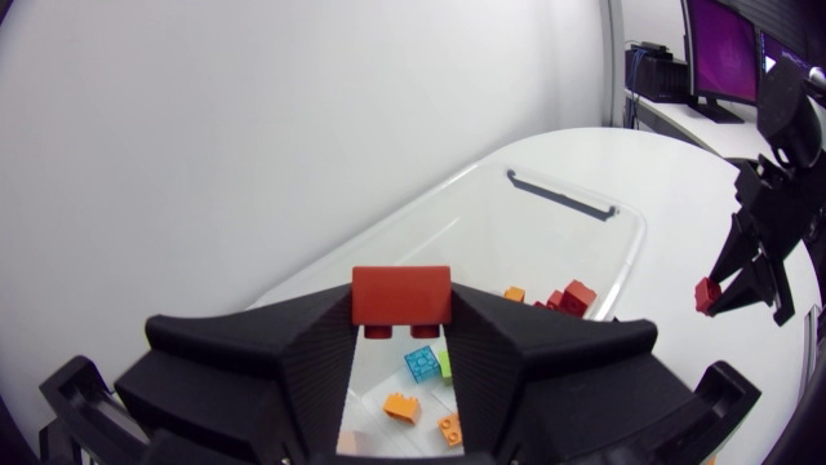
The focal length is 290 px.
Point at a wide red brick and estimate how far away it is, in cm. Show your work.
Location: (402, 296)
Endpoints: (401, 266), (401, 324)
Span in the image = 324 - 266 = 58 px
Real span: about 2.0 cm
Depth = focal length * real span / span in the image = 290 * 2.0 / 58 = 10.0 cm
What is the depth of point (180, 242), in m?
0.349
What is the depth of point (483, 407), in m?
0.055
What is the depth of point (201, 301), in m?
0.396
